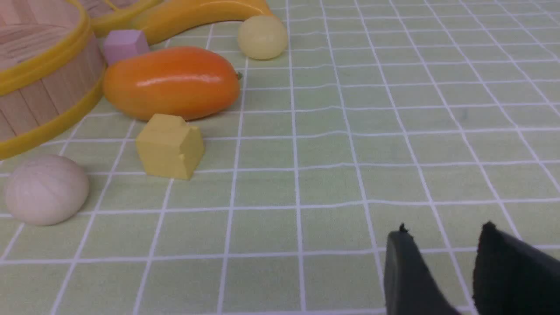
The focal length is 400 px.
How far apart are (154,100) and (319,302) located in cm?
21.5

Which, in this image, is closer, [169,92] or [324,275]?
[324,275]

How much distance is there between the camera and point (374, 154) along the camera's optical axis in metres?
0.33

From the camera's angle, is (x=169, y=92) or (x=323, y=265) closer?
(x=323, y=265)

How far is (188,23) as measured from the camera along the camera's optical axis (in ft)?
1.61

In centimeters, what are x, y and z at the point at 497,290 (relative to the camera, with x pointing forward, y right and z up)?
(9.7, 5.1, -3.1)

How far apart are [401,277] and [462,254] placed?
0.622ft

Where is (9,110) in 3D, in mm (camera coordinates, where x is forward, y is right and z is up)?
(315, -220, 43)

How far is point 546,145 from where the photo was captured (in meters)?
0.33

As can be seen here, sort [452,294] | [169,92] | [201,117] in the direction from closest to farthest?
[452,294] < [169,92] < [201,117]

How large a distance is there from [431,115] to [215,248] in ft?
0.75

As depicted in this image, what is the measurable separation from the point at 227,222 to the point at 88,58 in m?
0.22

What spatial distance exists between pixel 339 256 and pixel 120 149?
207 mm

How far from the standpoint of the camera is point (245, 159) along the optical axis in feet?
1.07

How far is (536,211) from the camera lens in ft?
0.92

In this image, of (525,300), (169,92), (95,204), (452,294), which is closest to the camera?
(525,300)

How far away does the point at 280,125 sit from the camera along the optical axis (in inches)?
14.10

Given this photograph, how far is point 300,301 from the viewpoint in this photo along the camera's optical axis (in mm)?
233

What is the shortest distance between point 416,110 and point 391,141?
54mm

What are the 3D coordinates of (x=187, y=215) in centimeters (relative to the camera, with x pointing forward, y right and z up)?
(28.3, -7.2, -3.6)

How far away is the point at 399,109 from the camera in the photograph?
372 millimetres

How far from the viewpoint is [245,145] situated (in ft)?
1.11

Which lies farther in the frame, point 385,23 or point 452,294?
point 385,23
